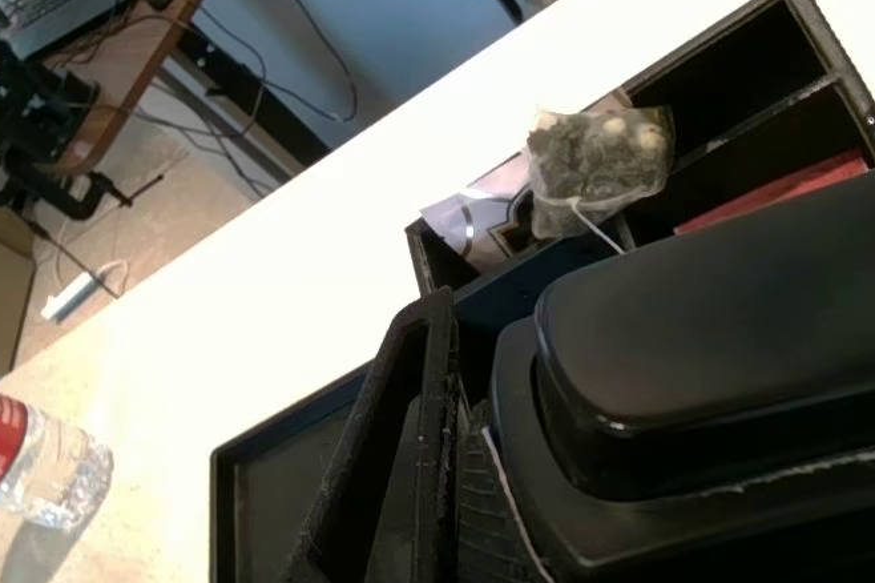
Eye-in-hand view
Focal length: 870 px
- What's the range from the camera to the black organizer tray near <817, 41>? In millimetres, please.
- Depth: 267 mm.
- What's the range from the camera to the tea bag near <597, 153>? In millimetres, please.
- Depth: 282 mm.
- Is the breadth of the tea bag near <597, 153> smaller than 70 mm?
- yes
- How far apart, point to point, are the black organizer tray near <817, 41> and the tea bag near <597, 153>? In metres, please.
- Around 0.075 m.
